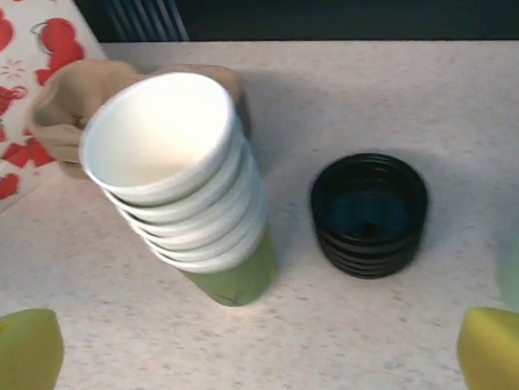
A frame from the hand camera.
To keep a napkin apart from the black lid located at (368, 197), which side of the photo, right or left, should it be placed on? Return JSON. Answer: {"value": "left"}
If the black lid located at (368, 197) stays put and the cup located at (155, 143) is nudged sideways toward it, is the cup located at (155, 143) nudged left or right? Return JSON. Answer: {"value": "right"}
